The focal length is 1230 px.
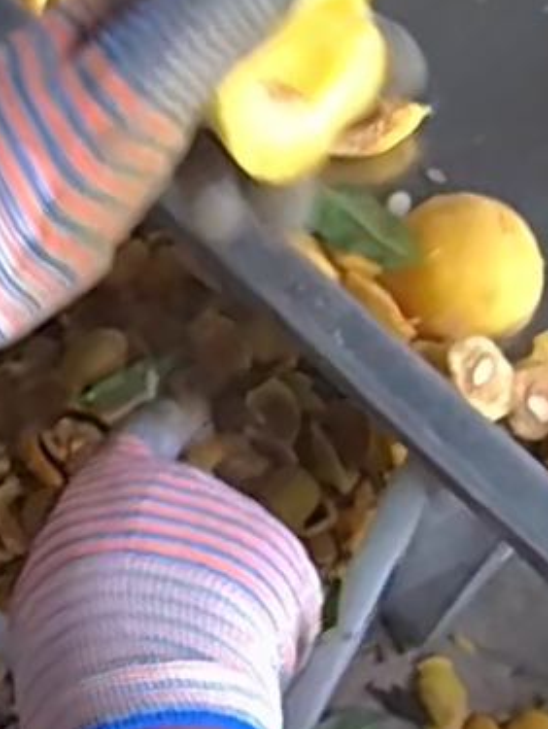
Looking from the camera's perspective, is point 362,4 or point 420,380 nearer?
point 362,4

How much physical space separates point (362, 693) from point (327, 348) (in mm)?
462

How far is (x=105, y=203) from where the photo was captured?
0.272 metres

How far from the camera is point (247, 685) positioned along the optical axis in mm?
328

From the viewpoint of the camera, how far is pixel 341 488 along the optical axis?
615 millimetres

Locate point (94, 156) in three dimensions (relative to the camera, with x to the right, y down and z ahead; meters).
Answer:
(-0.039, -0.045, 0.265)

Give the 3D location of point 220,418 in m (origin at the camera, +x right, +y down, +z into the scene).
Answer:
(-0.028, 0.028, 0.629)

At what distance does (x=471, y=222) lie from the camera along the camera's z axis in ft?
1.463

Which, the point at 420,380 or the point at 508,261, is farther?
the point at 508,261

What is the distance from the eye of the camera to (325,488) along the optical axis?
2.014 ft

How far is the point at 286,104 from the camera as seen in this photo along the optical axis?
31.2 cm

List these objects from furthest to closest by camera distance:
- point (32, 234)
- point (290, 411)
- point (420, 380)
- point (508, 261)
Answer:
point (290, 411)
point (508, 261)
point (420, 380)
point (32, 234)

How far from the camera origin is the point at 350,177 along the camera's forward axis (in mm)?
499

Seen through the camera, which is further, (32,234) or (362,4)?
(362,4)

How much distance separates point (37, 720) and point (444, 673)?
53.4 centimetres

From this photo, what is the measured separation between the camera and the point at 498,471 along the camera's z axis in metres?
0.387

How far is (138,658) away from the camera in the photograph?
0.324 m

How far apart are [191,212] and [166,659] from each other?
0.389ft

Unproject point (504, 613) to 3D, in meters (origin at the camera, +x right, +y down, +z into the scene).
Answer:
(0.150, 0.163, 0.824)

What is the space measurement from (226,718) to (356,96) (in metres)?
0.167

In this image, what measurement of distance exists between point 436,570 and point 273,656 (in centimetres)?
48.0

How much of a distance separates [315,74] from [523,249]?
0.155 m

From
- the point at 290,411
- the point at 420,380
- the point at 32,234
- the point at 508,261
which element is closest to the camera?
the point at 32,234
